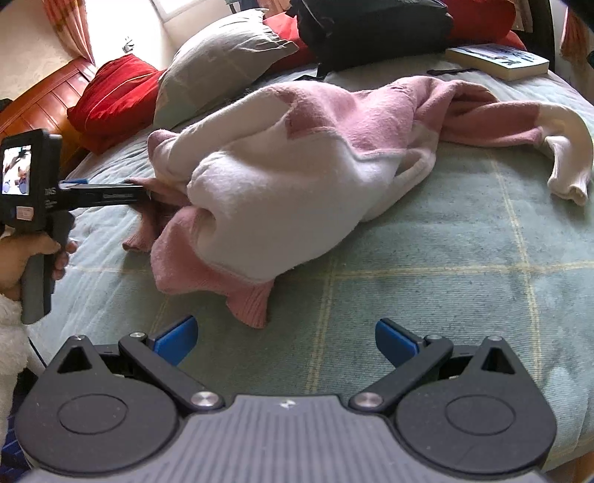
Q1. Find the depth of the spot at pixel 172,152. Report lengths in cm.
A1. 21.2 cm.

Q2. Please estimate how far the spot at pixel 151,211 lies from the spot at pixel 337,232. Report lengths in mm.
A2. 216 mm.

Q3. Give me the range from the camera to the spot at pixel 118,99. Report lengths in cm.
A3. 84.7 cm.

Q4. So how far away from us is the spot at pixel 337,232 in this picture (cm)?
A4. 17.8 cm.

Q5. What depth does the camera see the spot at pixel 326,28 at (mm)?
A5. 404 mm.

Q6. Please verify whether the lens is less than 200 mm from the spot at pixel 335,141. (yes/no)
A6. Yes.

